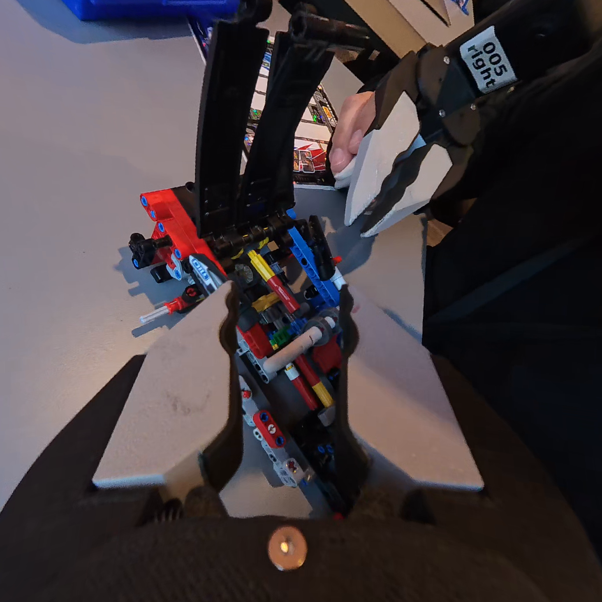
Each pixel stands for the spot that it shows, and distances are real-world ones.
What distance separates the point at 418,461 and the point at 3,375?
0.18m

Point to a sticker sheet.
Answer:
(306, 123)

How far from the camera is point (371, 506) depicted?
5.7 cm

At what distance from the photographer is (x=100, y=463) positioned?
2.47 inches

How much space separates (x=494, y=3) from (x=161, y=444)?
123.5cm

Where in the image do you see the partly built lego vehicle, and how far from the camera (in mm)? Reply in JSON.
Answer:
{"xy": [259, 264], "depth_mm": 195}

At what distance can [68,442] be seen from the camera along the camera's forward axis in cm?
6.7

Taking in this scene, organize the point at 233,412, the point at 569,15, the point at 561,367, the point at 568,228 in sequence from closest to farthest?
the point at 233,412 < the point at 569,15 < the point at 561,367 < the point at 568,228

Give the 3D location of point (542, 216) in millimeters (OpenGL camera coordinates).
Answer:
(200, 69, -285)

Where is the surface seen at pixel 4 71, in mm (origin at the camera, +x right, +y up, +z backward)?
(-180, 138, -202)

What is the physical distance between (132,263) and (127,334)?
1.78 inches

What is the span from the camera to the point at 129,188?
21.8cm

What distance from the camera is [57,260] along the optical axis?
17.6cm

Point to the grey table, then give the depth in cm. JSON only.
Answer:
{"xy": [24, 136], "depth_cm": 19.3}

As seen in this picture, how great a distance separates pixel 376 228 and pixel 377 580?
19.9 cm

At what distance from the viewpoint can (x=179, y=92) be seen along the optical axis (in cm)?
27.8

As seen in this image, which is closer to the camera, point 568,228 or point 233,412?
point 233,412

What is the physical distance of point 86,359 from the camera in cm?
16.5

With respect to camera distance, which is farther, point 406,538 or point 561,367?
point 561,367

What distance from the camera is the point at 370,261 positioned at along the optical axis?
332 millimetres
